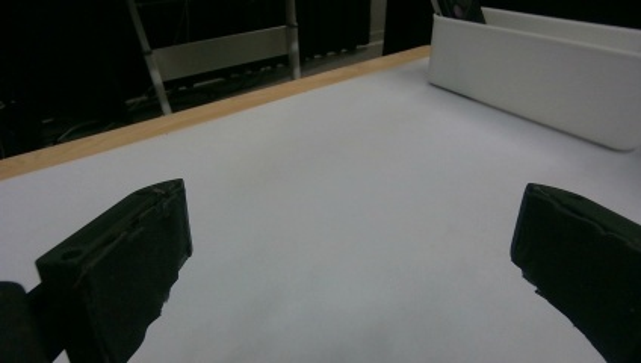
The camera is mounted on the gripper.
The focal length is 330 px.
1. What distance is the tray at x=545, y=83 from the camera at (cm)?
36.2 cm
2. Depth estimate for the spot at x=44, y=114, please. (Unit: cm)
165.0 cm
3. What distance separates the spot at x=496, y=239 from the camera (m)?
0.250 m
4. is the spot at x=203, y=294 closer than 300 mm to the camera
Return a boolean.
True
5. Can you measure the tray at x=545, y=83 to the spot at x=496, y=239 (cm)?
22.2 cm
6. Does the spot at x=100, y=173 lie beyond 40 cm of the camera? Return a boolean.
False
